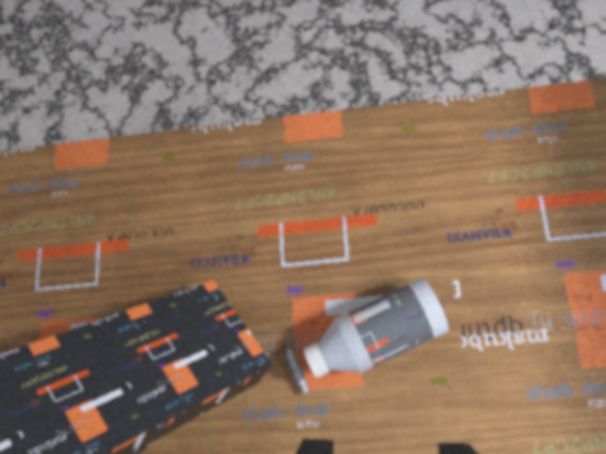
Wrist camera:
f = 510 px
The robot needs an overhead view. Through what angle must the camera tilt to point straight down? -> approx. 23°
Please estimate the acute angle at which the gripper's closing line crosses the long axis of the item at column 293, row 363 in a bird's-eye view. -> approx. 63°
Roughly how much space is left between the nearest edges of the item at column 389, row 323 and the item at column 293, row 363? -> approx. 1.4 cm
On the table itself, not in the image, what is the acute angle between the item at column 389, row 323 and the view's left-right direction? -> approx. 23°
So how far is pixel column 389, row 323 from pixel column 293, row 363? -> approx. 10.9 cm
